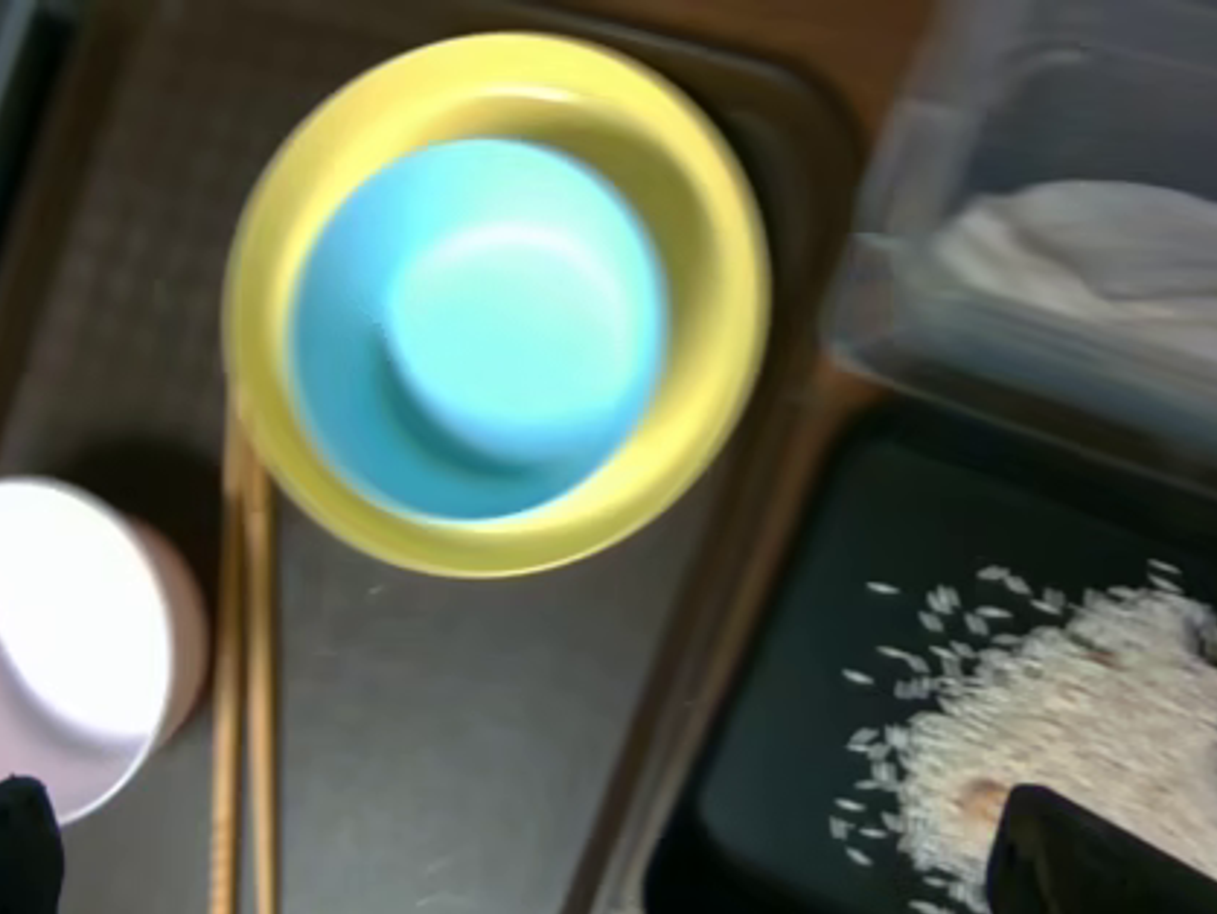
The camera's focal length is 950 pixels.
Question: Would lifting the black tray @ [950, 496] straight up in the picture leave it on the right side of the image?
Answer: yes

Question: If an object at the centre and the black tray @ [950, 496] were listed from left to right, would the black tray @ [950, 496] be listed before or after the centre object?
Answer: after

